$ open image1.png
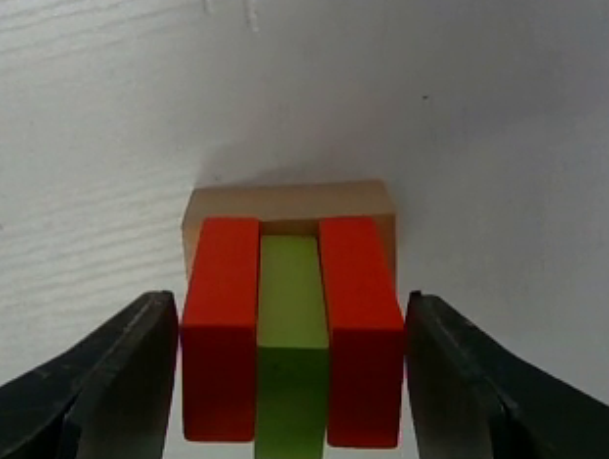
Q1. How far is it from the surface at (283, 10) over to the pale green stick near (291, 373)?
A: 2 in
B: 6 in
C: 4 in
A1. C

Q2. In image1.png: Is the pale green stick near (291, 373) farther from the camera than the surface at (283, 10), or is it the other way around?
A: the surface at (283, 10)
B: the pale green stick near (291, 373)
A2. A

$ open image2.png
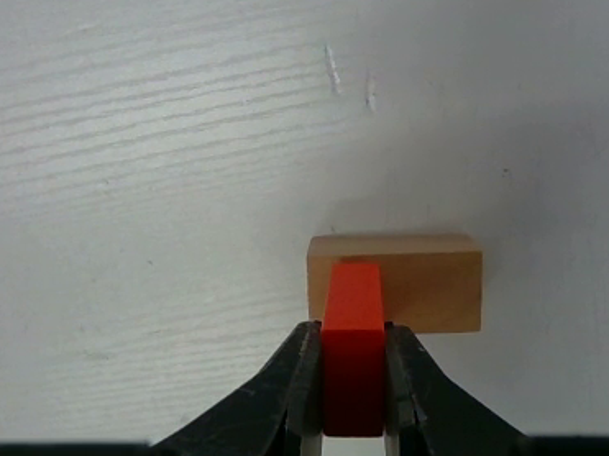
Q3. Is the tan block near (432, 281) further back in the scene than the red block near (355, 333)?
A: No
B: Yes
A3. B

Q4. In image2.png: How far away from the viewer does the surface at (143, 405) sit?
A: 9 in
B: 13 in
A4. A

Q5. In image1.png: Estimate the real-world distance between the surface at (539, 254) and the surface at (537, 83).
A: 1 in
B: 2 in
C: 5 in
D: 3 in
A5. B

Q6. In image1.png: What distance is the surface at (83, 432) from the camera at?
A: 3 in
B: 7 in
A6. A

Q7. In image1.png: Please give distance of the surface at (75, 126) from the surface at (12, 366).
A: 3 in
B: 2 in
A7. A

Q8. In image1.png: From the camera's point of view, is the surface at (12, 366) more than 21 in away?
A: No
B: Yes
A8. A

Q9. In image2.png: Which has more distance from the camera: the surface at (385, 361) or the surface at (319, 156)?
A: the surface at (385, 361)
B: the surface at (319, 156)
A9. B

